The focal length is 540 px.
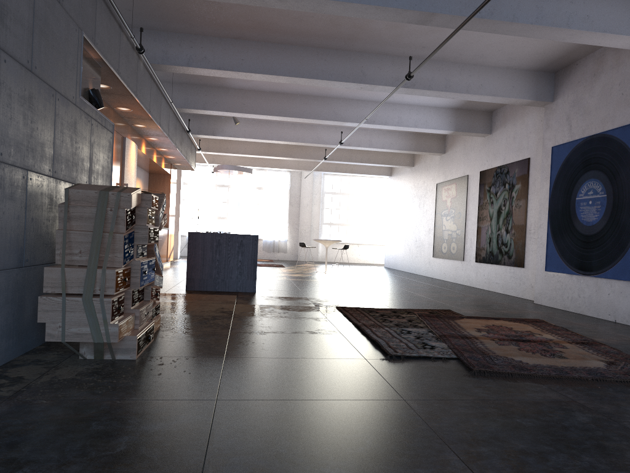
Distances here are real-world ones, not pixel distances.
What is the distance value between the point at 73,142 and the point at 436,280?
11.0 metres

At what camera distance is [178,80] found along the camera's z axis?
10.9 m

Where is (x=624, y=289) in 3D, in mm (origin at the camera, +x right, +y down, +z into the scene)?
(3858, 556, 7333)

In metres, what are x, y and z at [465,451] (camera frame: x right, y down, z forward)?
(0.58, 0.93, 2.50)

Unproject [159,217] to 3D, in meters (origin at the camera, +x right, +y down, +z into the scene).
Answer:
(-1.60, -0.28, 4.85)

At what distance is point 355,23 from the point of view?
7.59m

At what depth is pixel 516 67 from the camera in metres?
9.11

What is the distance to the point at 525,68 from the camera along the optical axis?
9124mm

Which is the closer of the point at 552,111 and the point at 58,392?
the point at 58,392

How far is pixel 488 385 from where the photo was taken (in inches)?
145

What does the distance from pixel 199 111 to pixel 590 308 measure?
8271 mm

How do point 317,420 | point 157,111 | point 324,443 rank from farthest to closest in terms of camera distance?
point 157,111 → point 317,420 → point 324,443

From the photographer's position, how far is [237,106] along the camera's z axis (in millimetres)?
11280

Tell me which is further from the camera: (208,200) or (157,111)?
(208,200)

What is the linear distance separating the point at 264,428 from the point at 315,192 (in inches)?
812

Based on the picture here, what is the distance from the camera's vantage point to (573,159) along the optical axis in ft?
28.3

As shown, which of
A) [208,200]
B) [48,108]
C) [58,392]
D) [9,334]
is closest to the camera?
[58,392]

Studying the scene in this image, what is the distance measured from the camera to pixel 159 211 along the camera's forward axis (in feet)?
16.0

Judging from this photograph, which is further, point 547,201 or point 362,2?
point 547,201

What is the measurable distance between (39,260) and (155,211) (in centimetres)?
104

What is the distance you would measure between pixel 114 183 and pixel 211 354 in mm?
5125

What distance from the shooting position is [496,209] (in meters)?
11.8

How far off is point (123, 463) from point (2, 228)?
6.98ft
